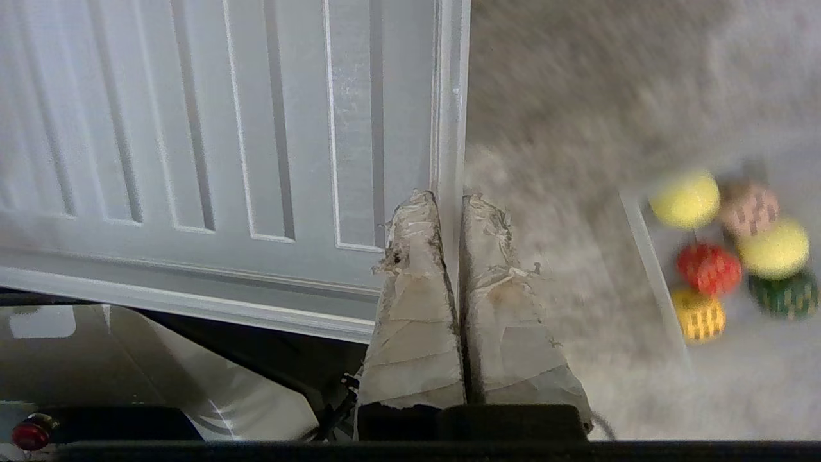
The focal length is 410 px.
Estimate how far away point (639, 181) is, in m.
0.467
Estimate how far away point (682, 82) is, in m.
0.425
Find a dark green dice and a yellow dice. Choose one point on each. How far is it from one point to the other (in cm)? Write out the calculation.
Dark green dice: pixel (786, 294), depth: about 46.8 cm
Yellow dice: pixel (700, 314), depth: about 47.5 cm
Gap across the image: about 9.7 cm
Depth gap = 47.5 - 46.8 = 0.7 cm
Distance = sqrt(gap across the image^2 + depth gap^2) = sqrt(9.7^2 + 0.7^2) = 9.7 cm
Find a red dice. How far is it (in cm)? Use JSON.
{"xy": [708, 267], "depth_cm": 45.6}
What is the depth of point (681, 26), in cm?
40.4
